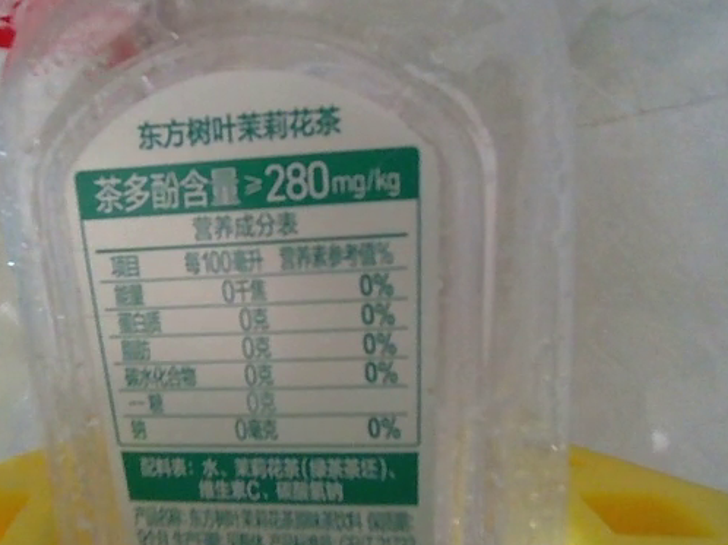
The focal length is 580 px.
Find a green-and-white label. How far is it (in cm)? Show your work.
Position in the image: (258, 249)
Endpoints: (94, 333), (433, 333)
Size in the image = 433 - 94 = 339 px
Real size ≈ 3.6 cm
Distance = focal length × real size / size in the image = 580 × 3.6 / 339 = 6.2 cm
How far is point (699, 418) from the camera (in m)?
0.113
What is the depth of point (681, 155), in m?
0.101
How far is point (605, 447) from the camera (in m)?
0.121
